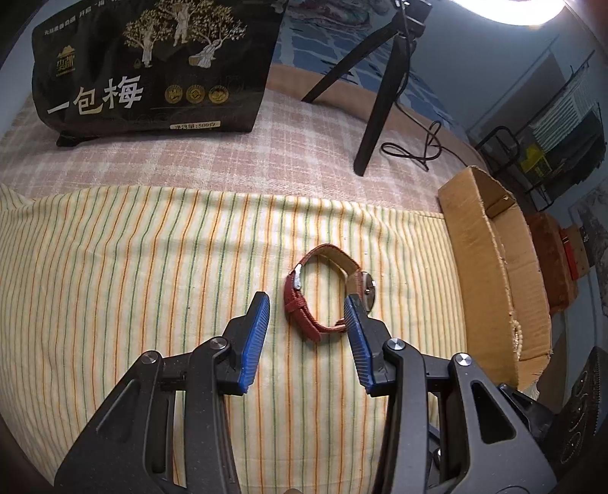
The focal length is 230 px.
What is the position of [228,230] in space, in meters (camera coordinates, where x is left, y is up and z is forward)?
(0.052, 0.006, 0.155)

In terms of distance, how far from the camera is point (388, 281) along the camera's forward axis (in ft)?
0.601

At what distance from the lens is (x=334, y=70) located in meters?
0.218

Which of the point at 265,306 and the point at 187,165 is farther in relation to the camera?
the point at 187,165

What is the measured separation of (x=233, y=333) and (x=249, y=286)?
0.203 feet

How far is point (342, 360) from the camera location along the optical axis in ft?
0.474

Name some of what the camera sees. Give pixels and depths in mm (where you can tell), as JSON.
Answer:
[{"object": "checked blanket", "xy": [189, 160], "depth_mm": 171}, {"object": "bright lamp", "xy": [512, 9]}, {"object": "rack", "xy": [550, 151]}, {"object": "striped cloth", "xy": [113, 266], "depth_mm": 116}, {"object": "tripod", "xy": [380, 106], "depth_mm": 197}]

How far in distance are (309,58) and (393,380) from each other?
53.7 centimetres

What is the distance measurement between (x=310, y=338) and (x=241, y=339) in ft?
0.235

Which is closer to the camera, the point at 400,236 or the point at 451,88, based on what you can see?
the point at 400,236

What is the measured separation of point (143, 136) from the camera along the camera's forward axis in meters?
0.164

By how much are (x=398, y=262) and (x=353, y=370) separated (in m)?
0.101

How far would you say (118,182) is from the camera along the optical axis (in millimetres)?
139

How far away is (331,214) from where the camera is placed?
18.6 cm

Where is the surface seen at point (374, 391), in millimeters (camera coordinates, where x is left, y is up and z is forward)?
(-24, -51, 64)

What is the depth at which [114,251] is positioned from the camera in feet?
0.388

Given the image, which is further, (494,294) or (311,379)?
(494,294)

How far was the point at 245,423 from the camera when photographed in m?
0.107
